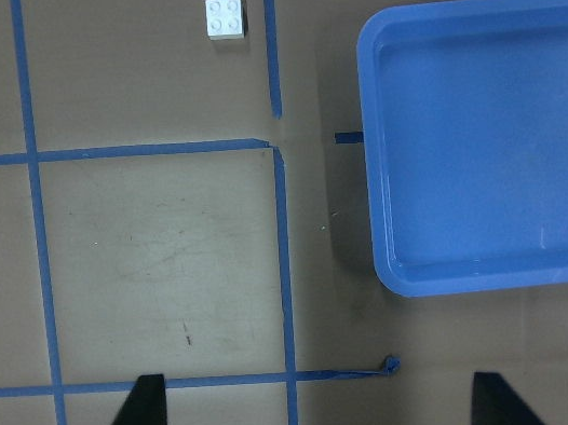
The gripper is lined up with the block located at (225, 16) once it moves 6.8 cm to the left and 19.0 cm up.
Depth-wise, along the approach, the block located at (225, 16) lies in front of the fingers by 32.3 cm.
Along the tool axis, the tray located at (496, 142) sits beyond the tool tip by 34.1 cm.
